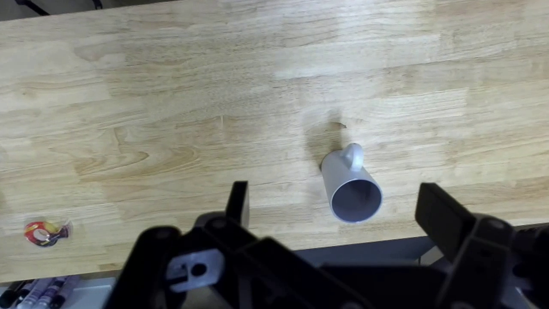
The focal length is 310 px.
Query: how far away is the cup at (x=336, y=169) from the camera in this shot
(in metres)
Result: 0.533 m
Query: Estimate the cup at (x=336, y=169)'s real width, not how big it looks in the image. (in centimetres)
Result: 7.4 cm
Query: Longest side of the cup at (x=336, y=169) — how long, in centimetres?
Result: 13.7 cm
